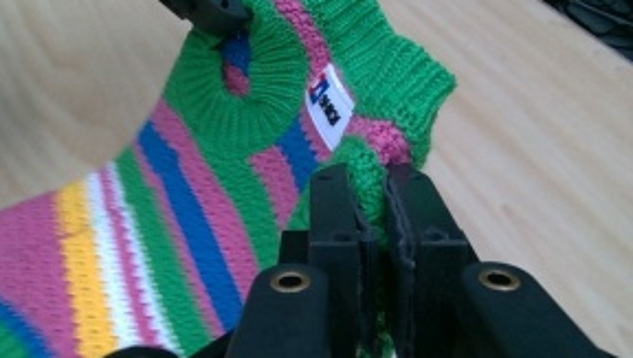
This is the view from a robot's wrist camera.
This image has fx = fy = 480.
| farther of point x=631, y=233 and point x=135, y=328 | Point x=631, y=233. |
| point x=262, y=310 depth (from camera) | 6 cm. |
| point x=7, y=352 camera depth | 18 cm. |
| point x=100, y=273 depth from viewpoint | 20 cm. |
